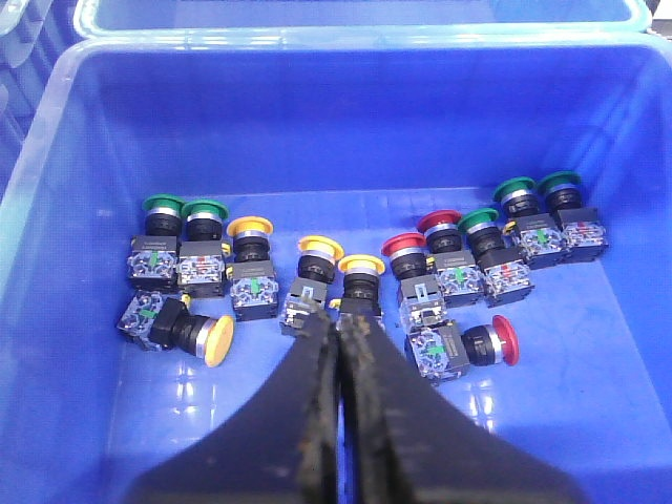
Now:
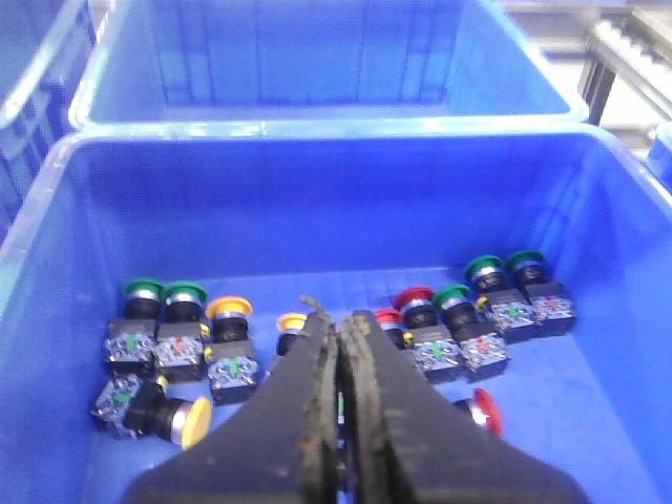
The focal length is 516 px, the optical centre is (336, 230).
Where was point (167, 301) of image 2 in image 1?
[188, 218]
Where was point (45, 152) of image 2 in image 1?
[54, 61]
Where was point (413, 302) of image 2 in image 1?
[437, 226]
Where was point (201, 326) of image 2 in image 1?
[222, 244]
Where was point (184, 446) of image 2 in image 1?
[207, 361]
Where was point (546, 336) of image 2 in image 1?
[574, 262]
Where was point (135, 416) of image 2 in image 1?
[160, 332]
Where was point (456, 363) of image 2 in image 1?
[477, 289]
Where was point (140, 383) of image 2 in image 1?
[163, 300]
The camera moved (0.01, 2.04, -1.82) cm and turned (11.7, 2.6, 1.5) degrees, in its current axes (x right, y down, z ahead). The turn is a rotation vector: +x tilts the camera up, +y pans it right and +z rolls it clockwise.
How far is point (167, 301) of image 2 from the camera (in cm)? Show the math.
In image 1: (188, 218)
Lens distortion: small
Corrected for the turn = (188, 218) rotated by (-11.7, -2.6, -1.5) degrees = (161, 329)
Shift in y = 329 - 301 = 28 px
Pixels from centre = 329 - 230 = 99 px
Depth = (focal length * move down - pixels from centre * move ahead) / shift = (516 * 2.04 - 99 * (-1.82)) / 28 = (1052.64 - (-180.18)) / 28 = 1232.82 / 28 = 44.0 cm
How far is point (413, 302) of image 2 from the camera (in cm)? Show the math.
In image 1: (437, 226)
Lens distortion: small
Corrected for the turn = (437, 226) rotated by (-11.7, -2.6, -1.5) degrees = (416, 330)
Shift in y = 330 - 302 = 28 px
Pixels from centre = 330 - 230 = 100 px
Depth = (focal length * move down - pixels from centre * move ahead) / shift = (516 * 2.04 - 100 * (-1.82)) / 28 = (1052.64 - (-182)) / 28 = 1234.64 / 28 = 44.1 cm
